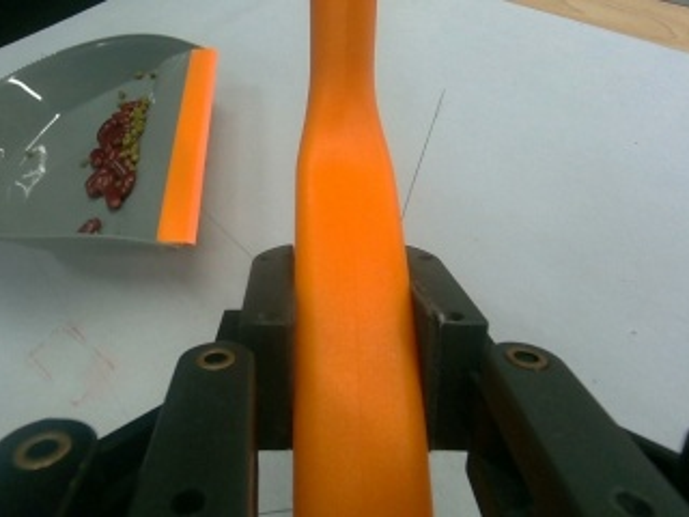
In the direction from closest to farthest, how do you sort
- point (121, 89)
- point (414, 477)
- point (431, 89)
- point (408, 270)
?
point (414, 477), point (408, 270), point (121, 89), point (431, 89)

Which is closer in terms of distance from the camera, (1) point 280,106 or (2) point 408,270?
(2) point 408,270

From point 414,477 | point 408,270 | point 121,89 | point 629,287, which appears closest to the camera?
point 414,477

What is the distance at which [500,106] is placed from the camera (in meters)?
0.305

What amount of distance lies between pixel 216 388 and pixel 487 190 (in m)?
0.227

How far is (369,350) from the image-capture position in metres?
0.082

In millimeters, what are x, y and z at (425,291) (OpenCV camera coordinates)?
(14, 6, 87)

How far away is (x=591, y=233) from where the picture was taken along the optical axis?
238 millimetres

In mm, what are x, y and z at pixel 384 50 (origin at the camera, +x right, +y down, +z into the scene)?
(29, -156, 355)

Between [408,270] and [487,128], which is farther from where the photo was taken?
[487,128]

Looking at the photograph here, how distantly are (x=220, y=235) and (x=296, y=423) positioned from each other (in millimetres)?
192

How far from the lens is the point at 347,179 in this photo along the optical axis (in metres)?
0.103

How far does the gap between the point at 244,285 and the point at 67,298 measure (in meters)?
0.097

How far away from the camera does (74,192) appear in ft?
0.816

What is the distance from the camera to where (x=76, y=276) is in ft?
0.805

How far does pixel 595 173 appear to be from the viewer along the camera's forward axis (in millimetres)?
263

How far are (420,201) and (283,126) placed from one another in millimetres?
113

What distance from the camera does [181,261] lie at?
0.246 m

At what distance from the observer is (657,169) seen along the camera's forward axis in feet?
0.858

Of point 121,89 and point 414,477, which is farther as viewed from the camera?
point 121,89

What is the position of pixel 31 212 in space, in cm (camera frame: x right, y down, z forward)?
(-17.8, -2.6, 25.0)

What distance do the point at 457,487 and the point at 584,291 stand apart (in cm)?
10.5

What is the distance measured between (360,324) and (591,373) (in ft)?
0.492
